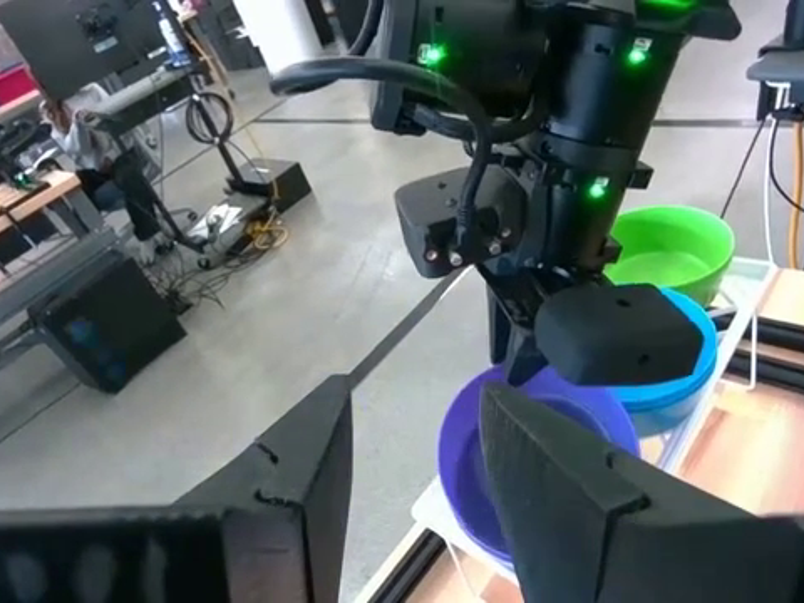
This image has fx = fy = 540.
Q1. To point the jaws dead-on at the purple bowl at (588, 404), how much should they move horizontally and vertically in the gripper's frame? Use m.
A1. Shift 0.133 m right and 0.128 m down.

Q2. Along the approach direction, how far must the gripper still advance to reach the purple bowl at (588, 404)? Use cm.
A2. Around 21.9 cm forward.

